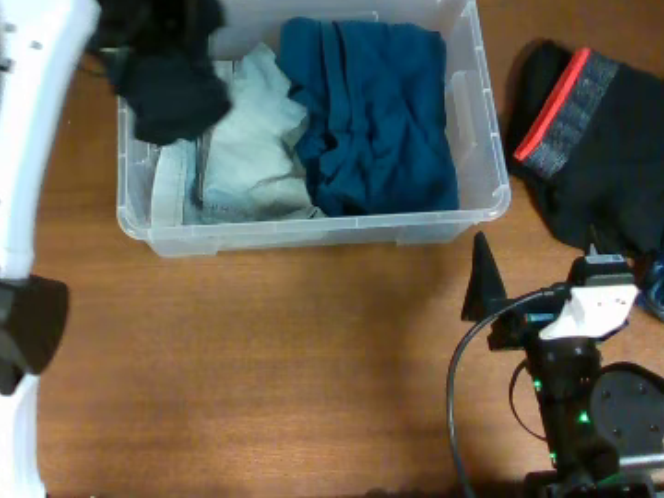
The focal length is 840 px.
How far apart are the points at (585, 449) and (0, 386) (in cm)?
43.1
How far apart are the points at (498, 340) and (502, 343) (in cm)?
1.1
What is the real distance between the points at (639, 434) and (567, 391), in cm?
9.0
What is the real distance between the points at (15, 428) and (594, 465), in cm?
42.5
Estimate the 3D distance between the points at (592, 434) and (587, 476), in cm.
3.8
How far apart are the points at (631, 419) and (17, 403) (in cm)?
42.9
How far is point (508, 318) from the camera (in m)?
0.704
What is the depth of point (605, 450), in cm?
60.5
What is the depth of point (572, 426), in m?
0.637
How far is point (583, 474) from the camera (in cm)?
62.9
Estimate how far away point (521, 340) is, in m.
0.729
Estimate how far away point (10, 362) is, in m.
0.529
